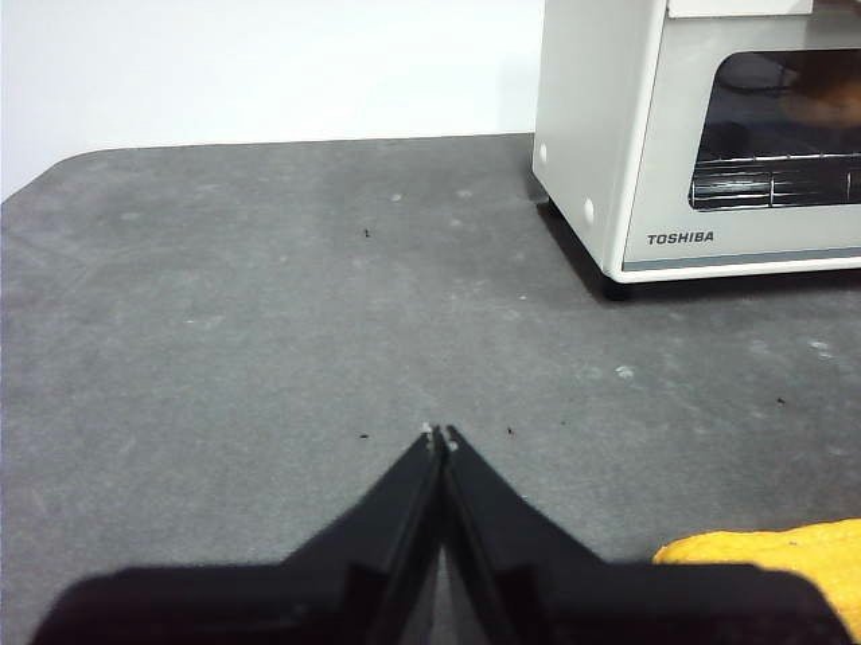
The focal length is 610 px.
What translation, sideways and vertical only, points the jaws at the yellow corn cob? right 12.7 cm; down 7.3 cm
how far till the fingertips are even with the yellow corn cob about 6.1 cm
